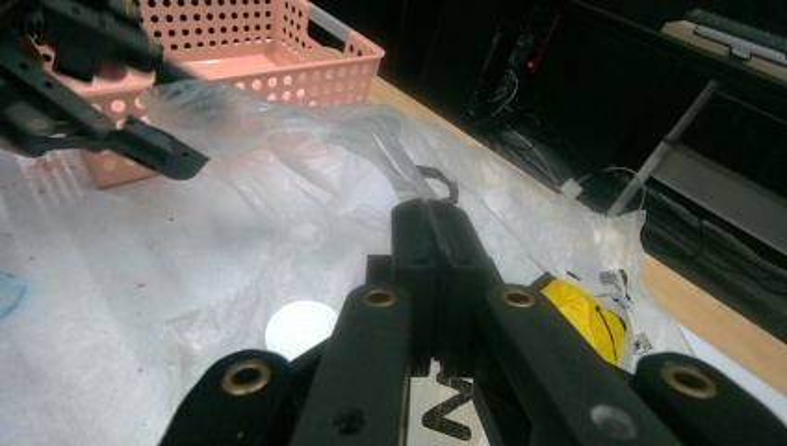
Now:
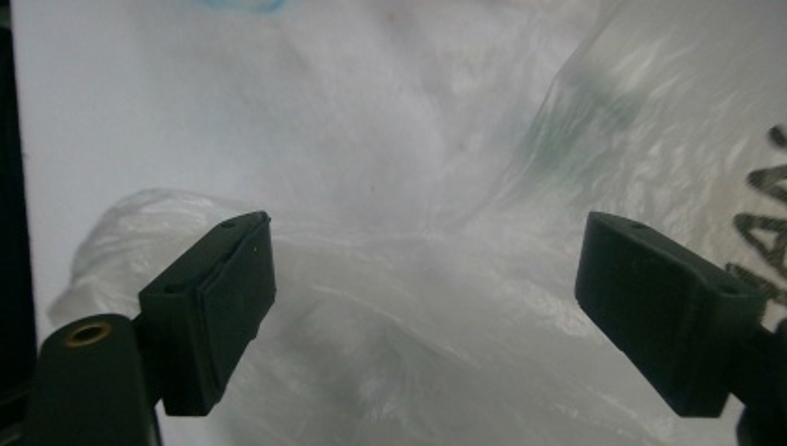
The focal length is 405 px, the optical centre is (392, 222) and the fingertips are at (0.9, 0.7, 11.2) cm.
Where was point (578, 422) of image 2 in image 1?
out of view
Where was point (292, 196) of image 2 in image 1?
out of view
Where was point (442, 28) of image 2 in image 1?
[198, 280]
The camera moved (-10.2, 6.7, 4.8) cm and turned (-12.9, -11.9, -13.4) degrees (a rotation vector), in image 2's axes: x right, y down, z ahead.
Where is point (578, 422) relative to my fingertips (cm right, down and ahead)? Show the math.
In image 1: out of view, so can't triangulate
Depth by eye ≈ 14.0 cm
Right of the camera = (x − centre x) × depth ÷ focal length = (578 − 392) × 14.0 ÷ 405 = 6.4 cm
Down from the camera = (y − centre y) × depth ÷ focal length = (422 − 222) × 14.0 ÷ 405 = 6.9 cm
Offset = (right, down, depth) − fingertips = (6.4, 6.9, 14.0) − (0.9, 0.7, 11.2) = (5.5, 6.2, 2.8) cm
Between the fingers? no
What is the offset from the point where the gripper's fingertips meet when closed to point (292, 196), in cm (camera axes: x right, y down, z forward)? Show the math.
In image 1: out of view, so can't triangulate
Depth by eye ≈ 16.5 cm
Right of the camera = (x − centre x) × depth ÷ focal length = (292 − 392) × 16.5 ÷ 405 = -4.1 cm
Down from the camera = (y − centre y) × depth ÷ focal length = (196 − 222) × 16.5 ÷ 405 = -1.1 cm
Offset = (right, down, depth) − fingertips = (-4.1, -1.1, 16.5) − (0.9, 0.7, 11.2) = (-5.0, -1.8, 5.3) cm
Between the fingers? no
